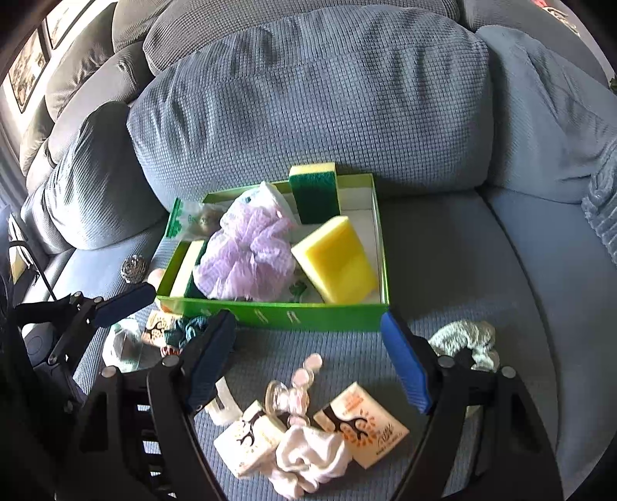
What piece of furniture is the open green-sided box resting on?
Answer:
The open green-sided box is resting on a grey sofa.
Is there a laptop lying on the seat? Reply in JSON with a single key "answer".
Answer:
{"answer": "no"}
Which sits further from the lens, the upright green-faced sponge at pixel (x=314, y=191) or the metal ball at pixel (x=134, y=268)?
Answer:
the metal ball
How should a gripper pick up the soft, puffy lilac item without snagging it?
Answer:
Pinch a good fold of its fabric gently and lift it straight up, so that it doesn't catch on anything nearby.
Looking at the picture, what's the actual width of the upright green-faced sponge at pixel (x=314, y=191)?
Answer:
2.4 inches
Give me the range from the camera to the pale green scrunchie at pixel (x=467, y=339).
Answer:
7.5 inches
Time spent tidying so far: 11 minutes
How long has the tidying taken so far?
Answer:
The tidying has taken 11 minutes so far.
